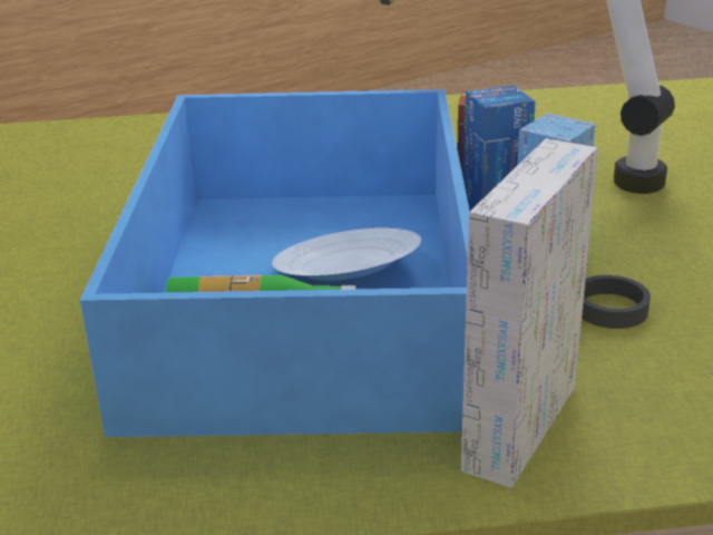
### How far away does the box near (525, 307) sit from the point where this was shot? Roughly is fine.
around 91 cm

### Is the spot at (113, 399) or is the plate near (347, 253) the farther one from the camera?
the plate near (347, 253)

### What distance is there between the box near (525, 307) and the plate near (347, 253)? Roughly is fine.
around 53 cm

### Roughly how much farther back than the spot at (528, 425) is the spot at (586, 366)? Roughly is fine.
around 18 cm

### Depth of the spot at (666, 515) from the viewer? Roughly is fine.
around 98 cm

